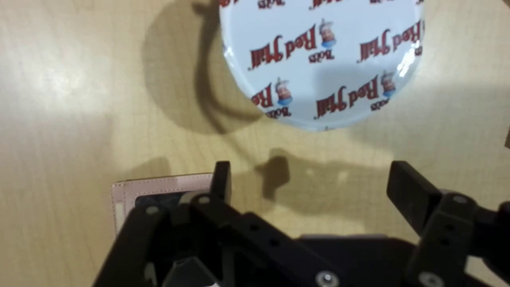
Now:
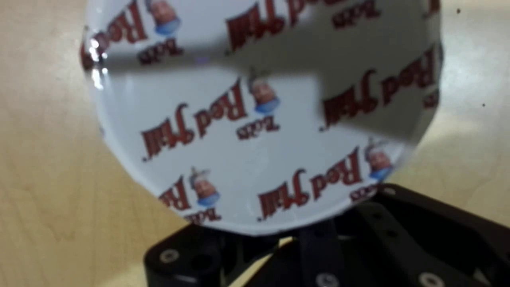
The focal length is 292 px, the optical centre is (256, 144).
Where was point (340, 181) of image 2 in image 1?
moved
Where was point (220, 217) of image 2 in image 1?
moved
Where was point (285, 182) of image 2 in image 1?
moved
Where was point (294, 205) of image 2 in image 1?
moved
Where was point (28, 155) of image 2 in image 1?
out of view
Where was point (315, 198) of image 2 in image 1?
moved
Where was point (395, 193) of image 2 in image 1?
on the gripper
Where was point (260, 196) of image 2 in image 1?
moved
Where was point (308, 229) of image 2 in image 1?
on the gripper
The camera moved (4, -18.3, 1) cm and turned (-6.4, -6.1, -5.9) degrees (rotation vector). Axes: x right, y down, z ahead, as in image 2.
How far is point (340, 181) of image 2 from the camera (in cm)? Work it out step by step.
In image 1: it moved, so can't triangulate
Estimated depth: about 7.0 cm
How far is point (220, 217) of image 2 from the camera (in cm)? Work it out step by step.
In image 1: it moved, so can't triangulate
Estimated depth: about 7.4 cm
